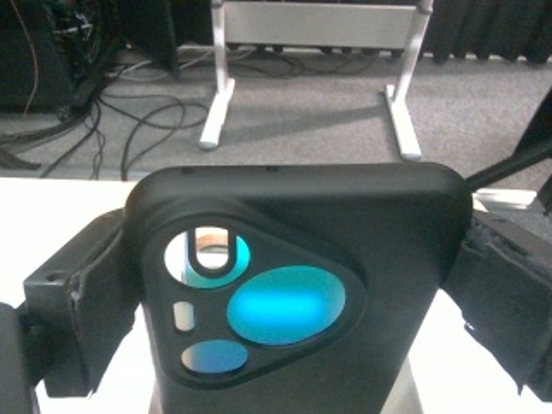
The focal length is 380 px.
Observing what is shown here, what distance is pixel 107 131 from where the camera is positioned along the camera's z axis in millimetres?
1464

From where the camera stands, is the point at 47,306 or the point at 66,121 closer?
the point at 47,306

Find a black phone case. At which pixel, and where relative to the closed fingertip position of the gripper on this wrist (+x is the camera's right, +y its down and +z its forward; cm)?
(297, 214), offset (0.2, -0.5, -3.4)

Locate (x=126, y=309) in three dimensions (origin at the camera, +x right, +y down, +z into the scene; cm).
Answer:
(-3.4, 2.3, 8.3)

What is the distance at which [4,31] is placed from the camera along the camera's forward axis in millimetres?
1094

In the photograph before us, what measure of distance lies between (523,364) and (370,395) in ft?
0.181

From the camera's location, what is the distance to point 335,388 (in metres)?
0.112

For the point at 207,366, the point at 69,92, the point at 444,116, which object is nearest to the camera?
the point at 207,366

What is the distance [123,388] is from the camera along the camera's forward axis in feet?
0.703

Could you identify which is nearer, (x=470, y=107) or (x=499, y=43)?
(x=470, y=107)

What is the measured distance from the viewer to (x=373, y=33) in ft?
4.770

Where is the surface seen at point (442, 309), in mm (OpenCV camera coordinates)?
(114, 71, 264)

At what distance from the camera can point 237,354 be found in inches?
3.69

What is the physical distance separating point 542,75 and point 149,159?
1.915 metres

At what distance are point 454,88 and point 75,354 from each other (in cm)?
199.9

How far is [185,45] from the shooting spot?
76.00 inches

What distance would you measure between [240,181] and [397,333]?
0.058 metres

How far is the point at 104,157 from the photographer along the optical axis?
1.362 metres
